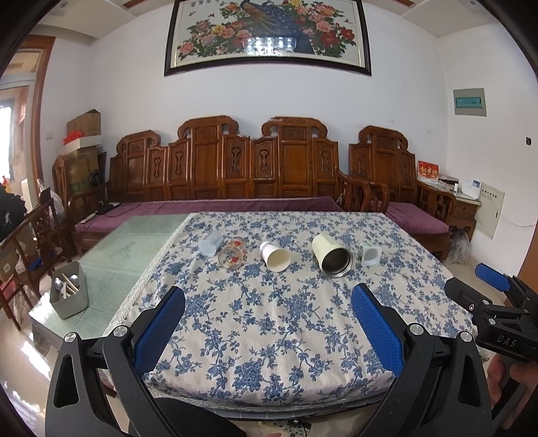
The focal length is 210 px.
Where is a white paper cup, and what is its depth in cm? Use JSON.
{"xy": [277, 258], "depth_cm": 55.5}
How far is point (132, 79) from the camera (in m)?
1.281
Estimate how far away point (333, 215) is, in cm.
94.3
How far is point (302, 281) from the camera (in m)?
0.520
